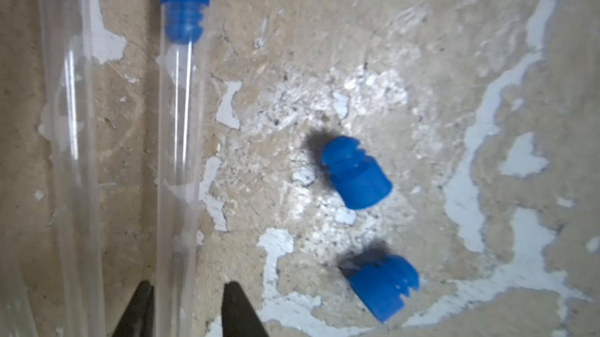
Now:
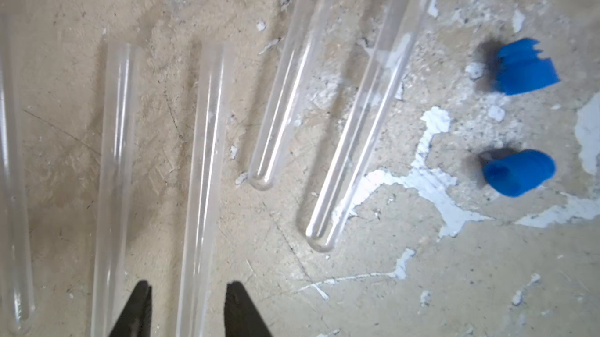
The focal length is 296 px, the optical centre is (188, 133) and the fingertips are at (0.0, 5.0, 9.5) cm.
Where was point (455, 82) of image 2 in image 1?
[285, 195]
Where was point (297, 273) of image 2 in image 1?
out of view
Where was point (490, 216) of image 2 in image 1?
[371, 326]
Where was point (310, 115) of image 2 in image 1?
[129, 274]
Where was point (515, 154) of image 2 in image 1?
[379, 258]
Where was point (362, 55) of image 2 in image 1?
[165, 196]
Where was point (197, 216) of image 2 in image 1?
out of view
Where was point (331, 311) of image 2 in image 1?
out of view
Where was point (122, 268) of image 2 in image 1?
out of view
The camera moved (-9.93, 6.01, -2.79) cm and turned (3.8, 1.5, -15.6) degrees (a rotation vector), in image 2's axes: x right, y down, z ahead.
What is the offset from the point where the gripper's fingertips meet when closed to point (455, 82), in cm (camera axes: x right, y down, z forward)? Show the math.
Same point in image 1: (285, 195)
Lens distortion: small
Corrected for the turn = (285, 195) rotated by (-3.8, -1.5, 15.6) degrees = (255, 238)
Disparity in x = 255 - 455 = -200 px
Pixels from centre = 255 - 188 = 67 px
Depth = (focal length * move right - pixels from centre * move ahead) / disparity = (296 * (-9.93) - 67 * (-2.79)) / (-200) = (-2939.28 - (-186.93)) / (-200) = -2752.35 / (-200) = 13.8 cm
Right of the camera ≈ 12.5 cm
Down from the camera ≈ -2.2 cm
Offset = (right, down, depth) - fingertips = (12.5, -2.2, 13.8) - (0.0, 5.0, 9.5) = (12.5, -7.2, 4.3) cm
Would the fingertips close on that exact spot? no
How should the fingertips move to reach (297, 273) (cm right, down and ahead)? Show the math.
Same point in image 1: out of view, so can't triangulate
Depth by eye ≈ 15.0 cm
Right of the camera ≈ 5.5 cm
Down from the camera ≈ 6.7 cm
Offset = (right, down, depth) - fingertips = (5.5, 6.7, 15.0) - (0.0, 5.0, 9.5) = (5.5, 1.7, 5.5) cm
Would the fingertips close on that exact spot? no
